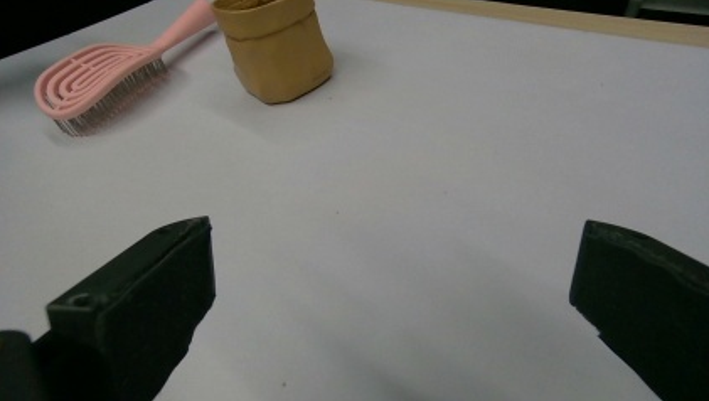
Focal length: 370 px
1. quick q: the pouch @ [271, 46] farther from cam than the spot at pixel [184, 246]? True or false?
true
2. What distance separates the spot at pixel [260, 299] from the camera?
7.3 inches, roughly.
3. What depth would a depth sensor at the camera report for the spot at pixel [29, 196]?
The camera is 10.9 inches from the spot at pixel [29, 196].
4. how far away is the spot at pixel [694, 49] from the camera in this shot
The depth is 10.8 inches.
